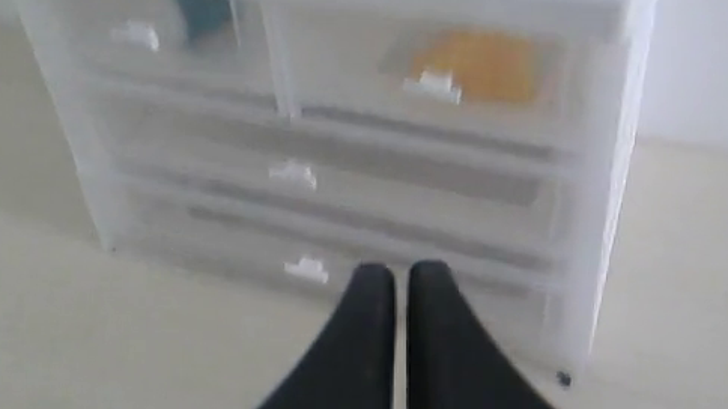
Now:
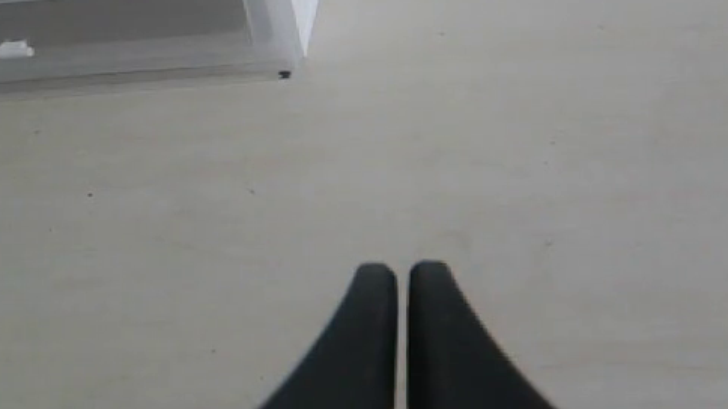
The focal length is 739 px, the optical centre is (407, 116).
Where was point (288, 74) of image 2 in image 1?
[568, 380]
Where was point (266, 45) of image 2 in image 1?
[552, 339]
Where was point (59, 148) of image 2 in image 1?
hidden
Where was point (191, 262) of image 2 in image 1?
out of view
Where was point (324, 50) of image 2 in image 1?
[609, 355]
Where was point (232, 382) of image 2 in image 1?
out of view
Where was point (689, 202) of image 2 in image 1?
out of view
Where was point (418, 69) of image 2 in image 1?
out of view
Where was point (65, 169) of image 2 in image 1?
out of view
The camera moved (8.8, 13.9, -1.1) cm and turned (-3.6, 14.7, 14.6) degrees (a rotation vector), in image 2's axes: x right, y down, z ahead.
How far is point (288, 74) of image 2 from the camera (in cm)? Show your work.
Same point in image 1: (568, 380)
Lens distortion: small
Corrected for the turn = (568, 380) rotated by (3.6, -14.7, -14.6) degrees = (429, 299)
Parallax in y = 299 - 74 = 225 px
Pixels from centre = 299 - 116 = 183 px
Depth = (focal length * move down - pixels from centre * move ahead) / parallax = (739 * 13.9 - 183 * (-1.1)) / 225 = (10272.1 - (-201.3)) / 225 = 10473.4 / 225 = 46.5 cm
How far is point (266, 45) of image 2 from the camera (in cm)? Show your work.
Same point in image 1: (552, 339)
Lens distortion: small
Corrected for the turn = (552, 339) rotated by (3.6, -14.7, -14.6) degrees = (405, 266)
Parallax in y = 266 - 45 = 221 px
Pixels from centre = 266 - 116 = 150 px
Depth = (focal length * move down - pixels from centre * move ahead) / parallax = (739 * 13.9 - 150 * (-1.1)) / 221 = (10272.1 - (-165)) / 221 = 10437.1 / 221 = 47.2 cm
